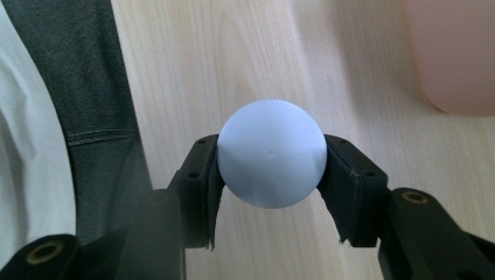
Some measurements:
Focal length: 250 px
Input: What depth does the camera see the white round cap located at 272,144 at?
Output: It's roughly 8.2 cm from the lens.
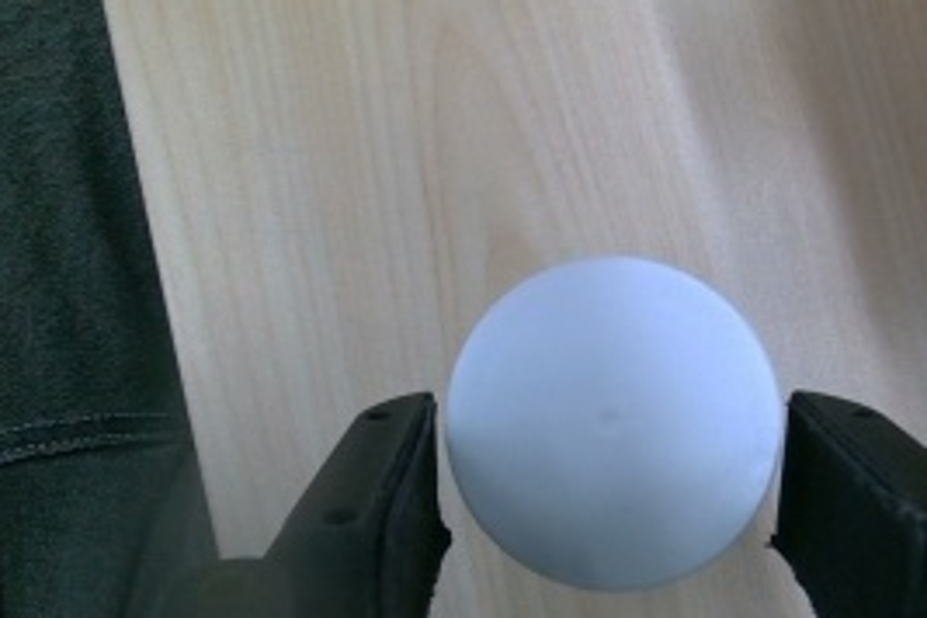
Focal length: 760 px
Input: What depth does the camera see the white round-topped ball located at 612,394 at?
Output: It's roughly 8.2 cm from the lens.
